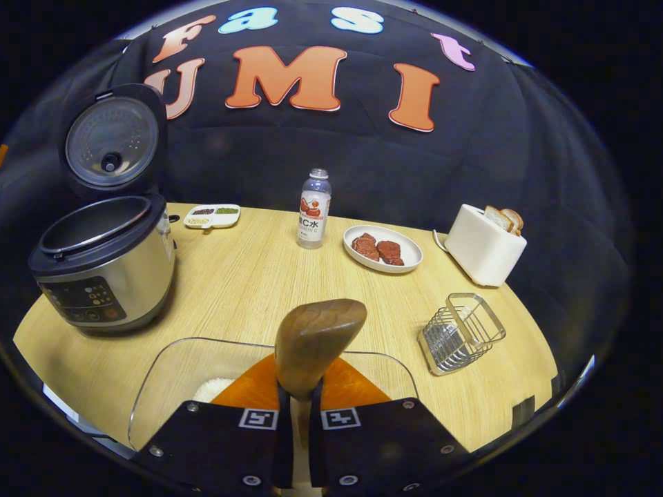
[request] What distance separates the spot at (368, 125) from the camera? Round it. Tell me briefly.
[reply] Roughly 59 cm.
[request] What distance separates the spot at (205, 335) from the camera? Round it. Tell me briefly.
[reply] Roughly 25 cm.
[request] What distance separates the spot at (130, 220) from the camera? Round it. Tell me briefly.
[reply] Roughly 18 cm.
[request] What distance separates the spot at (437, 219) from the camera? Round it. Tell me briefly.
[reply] Roughly 78 cm.
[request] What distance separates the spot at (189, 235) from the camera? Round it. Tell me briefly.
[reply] Roughly 49 cm.
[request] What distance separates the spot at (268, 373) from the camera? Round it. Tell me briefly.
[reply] Roughly 10 cm.
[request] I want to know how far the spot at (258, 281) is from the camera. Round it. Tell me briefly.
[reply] About 38 cm.
